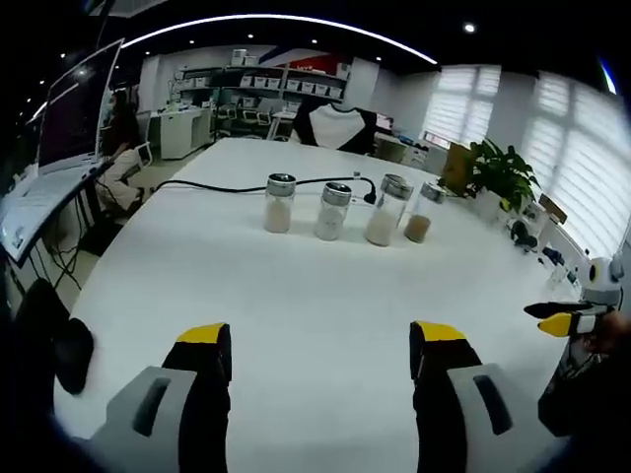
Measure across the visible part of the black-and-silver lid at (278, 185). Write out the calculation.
Actual size ≈ 4.1 cm
Opposite edges: (267, 185), (295, 185)
Size in pixels = 295 − 267 = 28 px
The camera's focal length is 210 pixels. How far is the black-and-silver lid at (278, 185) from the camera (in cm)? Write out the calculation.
Distance = focal length × actual size ÷ size in pixels = 210 × 4.1 ÷ 28 = 30.7 cm
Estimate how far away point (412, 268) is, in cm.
33.1
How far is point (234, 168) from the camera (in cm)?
53.3
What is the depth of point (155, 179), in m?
1.902
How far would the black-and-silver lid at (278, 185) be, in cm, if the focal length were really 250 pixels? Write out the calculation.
Distance = focal length × actual size ÷ size in pixels = 250 × 4.1 ÷ 28 = 36.6 cm
